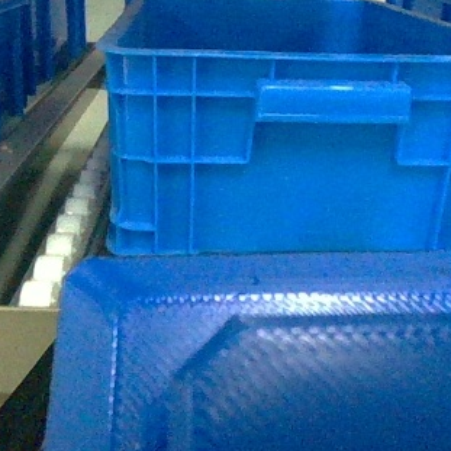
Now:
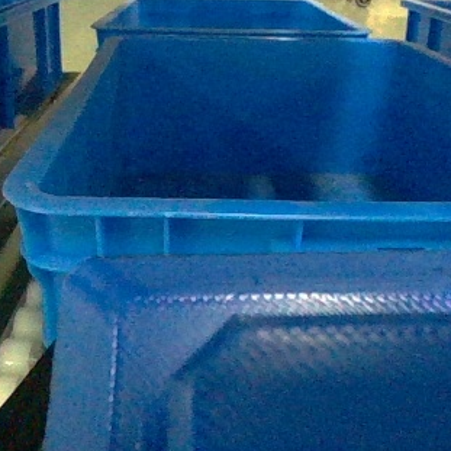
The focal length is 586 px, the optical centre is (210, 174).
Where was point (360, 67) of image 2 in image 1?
[337, 20]
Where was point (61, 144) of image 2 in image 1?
[123, 35]
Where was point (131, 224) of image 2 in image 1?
[174, 63]
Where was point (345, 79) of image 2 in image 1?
[325, 30]
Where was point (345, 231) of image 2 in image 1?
[302, 69]
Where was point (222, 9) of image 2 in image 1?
out of view
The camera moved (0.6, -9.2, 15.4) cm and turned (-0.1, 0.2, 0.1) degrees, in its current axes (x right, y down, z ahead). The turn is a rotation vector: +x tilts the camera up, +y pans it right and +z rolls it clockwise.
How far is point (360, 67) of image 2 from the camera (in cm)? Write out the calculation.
Match in image 1: (337, 20)
Lens distortion: small
Corrected for the turn = (337, 20) rotated by (0.1, -0.2, -0.1) degrees = (335, 19)
Parallax in y = 19 - 67 = -48 px
Pixels from centre = 19 - 174 = -155 px
Depth = (focal length * move down - pixels from centre * move ahead) / parallax = (586 * (-9.2) - (-155) * 15.4) / (-48) = (-5391.2 - (-2387)) / (-48) = -3004.2 / (-48) = 62.6 cm
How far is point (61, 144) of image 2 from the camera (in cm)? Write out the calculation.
Match in image 1: (123, 35)
Lens distortion: small
Corrected for the turn = (123, 35) rotated by (0.1, -0.2, -0.1) degrees = (121, 34)
Parallax in y = 34 - 144 = -110 px
Pixels from centre = 34 - 174 = -140 px
Depth = (focal length * move down - pixels from centre * move ahead) / parallax = (586 * (-9.2) - (-140) * 15.4) / (-110) = (-5391.2 - (-2156)) / (-110) = -3235.2 / (-110) = 29.4 cm
